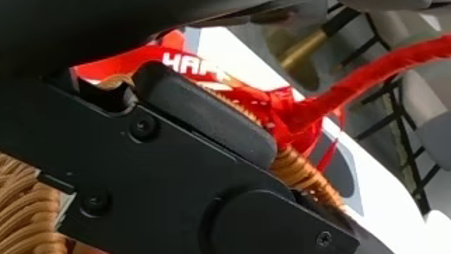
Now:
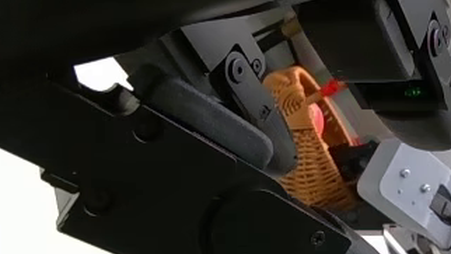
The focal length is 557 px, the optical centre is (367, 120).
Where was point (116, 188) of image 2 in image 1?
on the gripper
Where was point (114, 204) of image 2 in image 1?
on the gripper
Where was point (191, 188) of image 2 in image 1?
on the gripper
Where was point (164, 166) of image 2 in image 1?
on the gripper
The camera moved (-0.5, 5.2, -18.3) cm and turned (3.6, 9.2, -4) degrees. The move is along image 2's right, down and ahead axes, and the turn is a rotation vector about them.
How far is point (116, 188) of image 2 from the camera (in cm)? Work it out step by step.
In image 1: it moves with the camera, so can't triangulate
Depth by eye ≈ 8.8 cm
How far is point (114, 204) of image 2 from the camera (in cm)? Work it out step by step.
In image 1: it moves with the camera, so can't triangulate
Depth by eye ≈ 8.8 cm
